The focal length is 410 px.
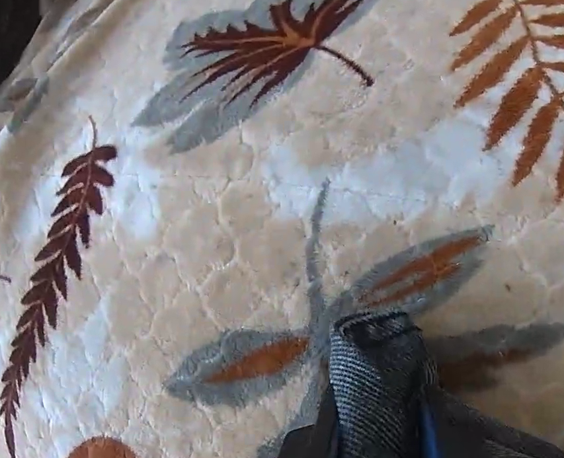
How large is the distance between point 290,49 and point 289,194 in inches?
3.51

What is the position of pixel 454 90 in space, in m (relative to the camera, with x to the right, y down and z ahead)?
(0.074, -0.065, 0.165)

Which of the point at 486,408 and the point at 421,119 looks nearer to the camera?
the point at 486,408

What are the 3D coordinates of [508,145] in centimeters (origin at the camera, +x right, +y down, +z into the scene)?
(9.1, -3.8, 14.7)

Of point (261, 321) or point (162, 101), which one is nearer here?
point (261, 321)

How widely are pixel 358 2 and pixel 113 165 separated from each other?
0.554 feet

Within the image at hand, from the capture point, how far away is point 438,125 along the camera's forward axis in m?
0.162

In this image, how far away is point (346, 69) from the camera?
0.622 ft

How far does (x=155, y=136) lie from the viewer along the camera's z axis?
226 millimetres

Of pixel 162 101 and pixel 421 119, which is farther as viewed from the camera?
pixel 162 101

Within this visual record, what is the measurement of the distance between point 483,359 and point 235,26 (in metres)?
0.231

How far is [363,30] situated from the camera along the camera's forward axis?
19.4cm

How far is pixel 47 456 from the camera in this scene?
0.197 metres

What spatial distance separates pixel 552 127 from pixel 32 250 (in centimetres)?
31.3

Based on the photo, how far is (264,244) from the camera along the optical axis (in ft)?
0.576

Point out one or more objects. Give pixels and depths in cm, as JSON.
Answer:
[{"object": "leaf-print blanket", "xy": [438, 151], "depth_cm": 15.9}]

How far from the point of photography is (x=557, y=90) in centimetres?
14.5

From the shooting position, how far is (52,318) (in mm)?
223
